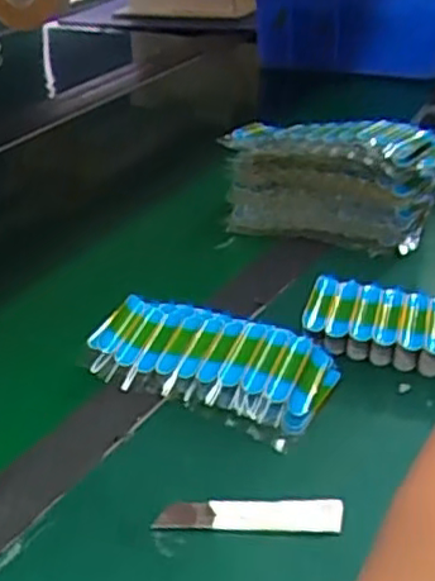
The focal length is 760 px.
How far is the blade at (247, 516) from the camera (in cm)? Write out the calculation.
Endpoints: (156, 517), (344, 516)
Actual size: about 10.3 cm
Size in pixels = sqrt((344 - 156)^2 + (517 - 516)^2) = 188 px
Depth = focal length * actual size / size in pixels = 760 * 10.3 / 188 = 41.6 cm
